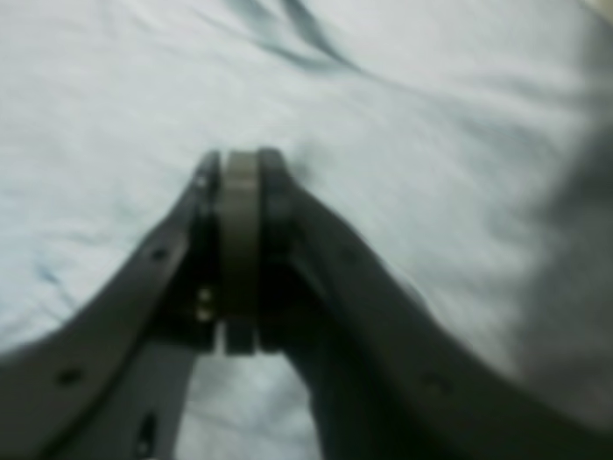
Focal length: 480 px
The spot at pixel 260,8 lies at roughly 11.7 inches from the camera.
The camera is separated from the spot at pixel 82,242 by 9.9 inches.
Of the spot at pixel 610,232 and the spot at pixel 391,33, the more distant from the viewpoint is the spot at pixel 391,33.
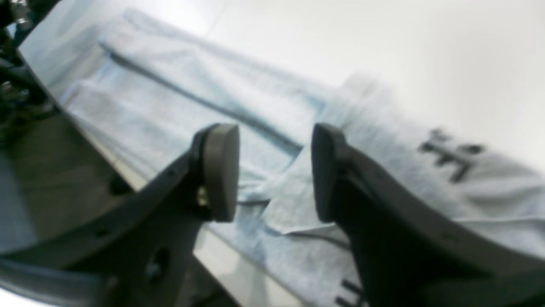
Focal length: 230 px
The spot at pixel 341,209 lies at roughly 3.5 inches from the camera.
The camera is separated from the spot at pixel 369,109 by 7.4 inches.
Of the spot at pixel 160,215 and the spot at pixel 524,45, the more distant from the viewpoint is the spot at pixel 524,45.
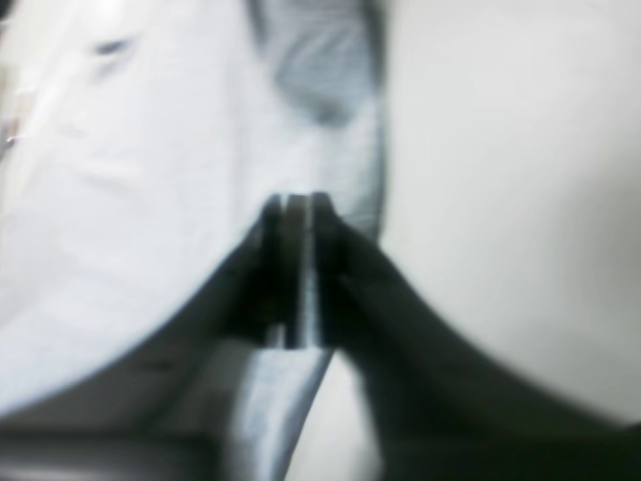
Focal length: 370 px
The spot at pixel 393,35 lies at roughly 7.9 inches from the camera.
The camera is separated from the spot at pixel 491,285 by 6.2 inches.
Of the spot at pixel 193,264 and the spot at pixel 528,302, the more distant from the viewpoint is the spot at pixel 193,264.
